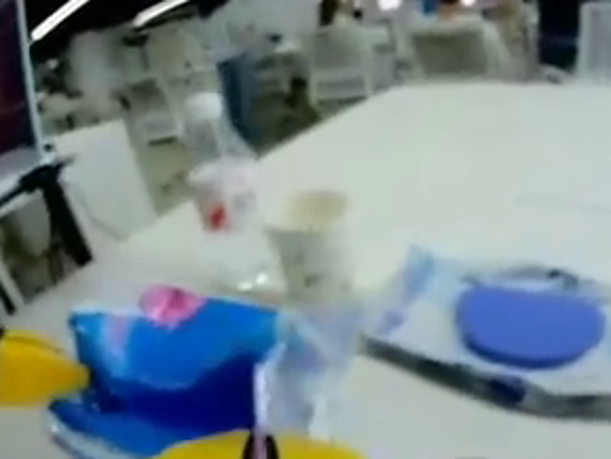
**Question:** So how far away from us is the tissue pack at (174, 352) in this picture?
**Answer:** Its depth is about 18.1 centimeters.

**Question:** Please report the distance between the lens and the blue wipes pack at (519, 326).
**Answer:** It's 27.0 centimeters away.

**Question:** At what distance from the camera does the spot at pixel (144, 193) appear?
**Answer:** Its depth is about 199.9 centimeters.

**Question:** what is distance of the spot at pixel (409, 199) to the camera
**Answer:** Roughly 50.8 centimeters.

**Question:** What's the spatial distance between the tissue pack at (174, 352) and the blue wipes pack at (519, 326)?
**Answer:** Best guess: 21.8 centimeters.

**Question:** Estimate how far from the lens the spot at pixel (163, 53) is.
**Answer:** 497.7 centimeters.

